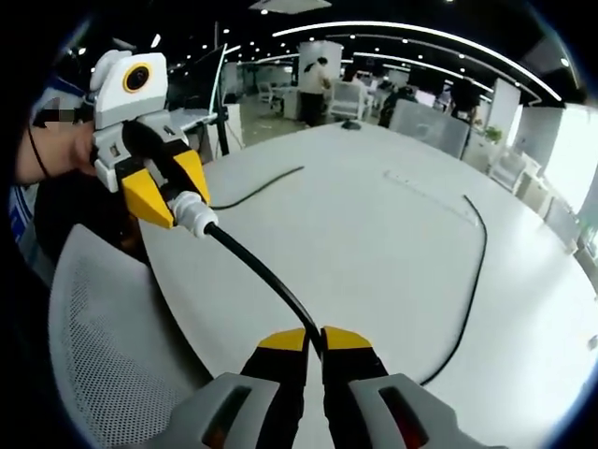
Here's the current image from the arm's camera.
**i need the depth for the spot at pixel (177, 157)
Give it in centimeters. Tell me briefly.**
Its depth is about 11.7 centimeters.

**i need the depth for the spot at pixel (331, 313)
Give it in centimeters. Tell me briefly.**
Its depth is about 23.7 centimeters.

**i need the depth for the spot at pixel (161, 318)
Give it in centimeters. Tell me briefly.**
Its depth is about 21.2 centimeters.

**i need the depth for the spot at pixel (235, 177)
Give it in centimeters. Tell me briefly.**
Its depth is about 48.0 centimeters.

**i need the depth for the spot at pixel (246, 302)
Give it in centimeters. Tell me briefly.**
Its depth is about 24.4 centimeters.

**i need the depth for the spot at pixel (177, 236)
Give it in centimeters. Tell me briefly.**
Its depth is about 32.4 centimeters.

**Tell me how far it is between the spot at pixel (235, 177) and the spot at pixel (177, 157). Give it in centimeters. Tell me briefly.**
38.5 centimeters

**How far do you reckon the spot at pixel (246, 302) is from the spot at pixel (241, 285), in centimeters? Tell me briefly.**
roughly 2.8 centimeters

